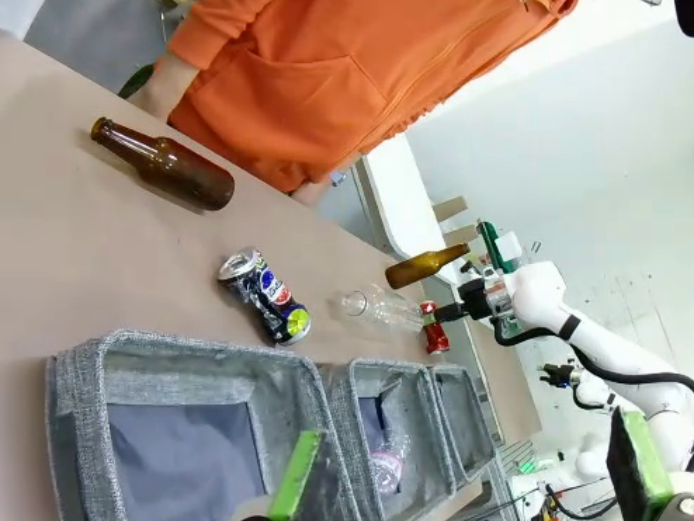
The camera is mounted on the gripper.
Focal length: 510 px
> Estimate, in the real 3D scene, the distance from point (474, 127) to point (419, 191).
approximately 4.9 feet
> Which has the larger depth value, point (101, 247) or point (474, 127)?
point (474, 127)
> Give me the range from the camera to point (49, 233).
approximately 1.3 feet
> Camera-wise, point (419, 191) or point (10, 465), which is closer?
point (10, 465)
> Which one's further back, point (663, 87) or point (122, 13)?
point (663, 87)
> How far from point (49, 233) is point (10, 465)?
approximately 0.7 feet
